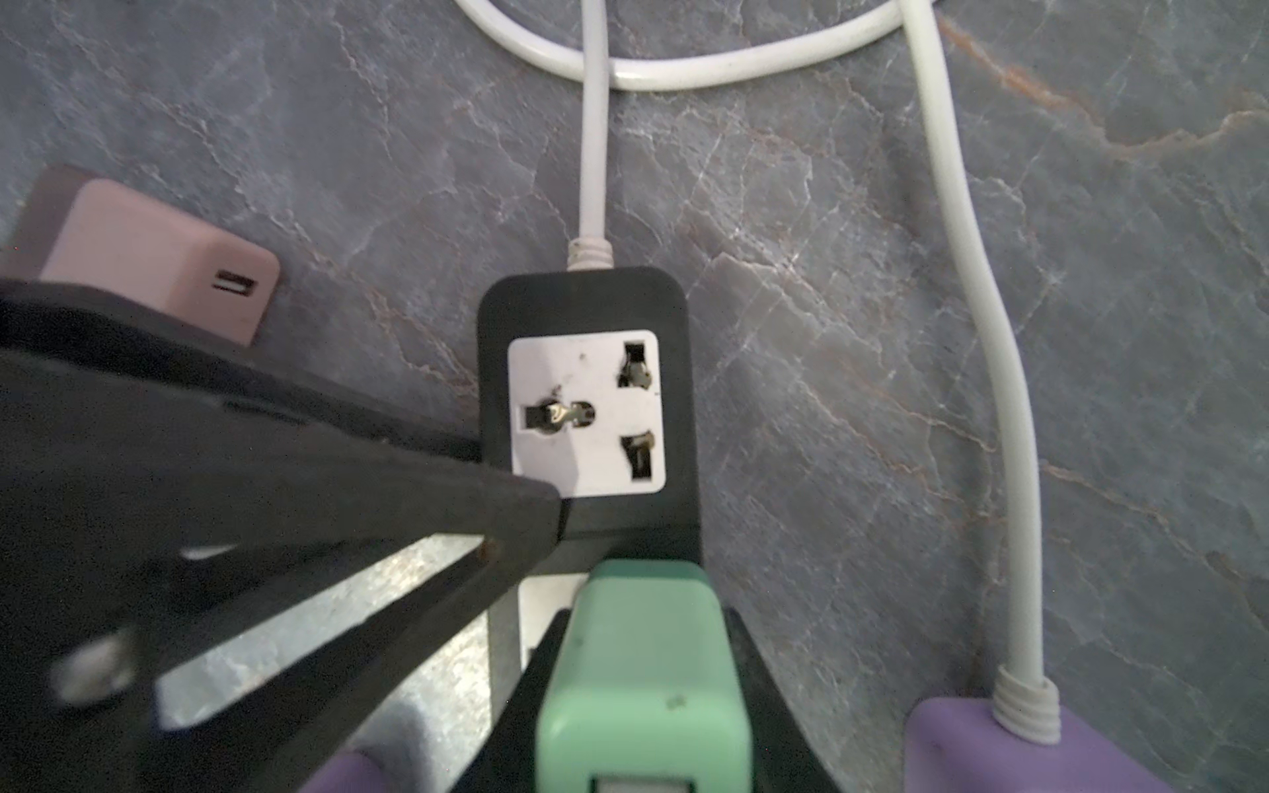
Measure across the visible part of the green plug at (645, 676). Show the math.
Real size ≈ 2.5 cm
Edge pixels: (550, 676), (738, 676)
Size in pixels = 738 - 550 = 188 px
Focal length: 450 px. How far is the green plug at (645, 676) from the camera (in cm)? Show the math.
Distance from the camera = focal length * real size / size in pixels = 450 * 2.5 / 188 = 6.0 cm
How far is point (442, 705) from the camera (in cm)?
12.7
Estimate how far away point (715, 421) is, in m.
0.13
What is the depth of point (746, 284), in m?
0.13
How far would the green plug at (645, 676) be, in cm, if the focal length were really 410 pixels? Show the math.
Distance from the camera = focal length * real size / size in pixels = 410 * 2.5 / 188 = 5.5 cm
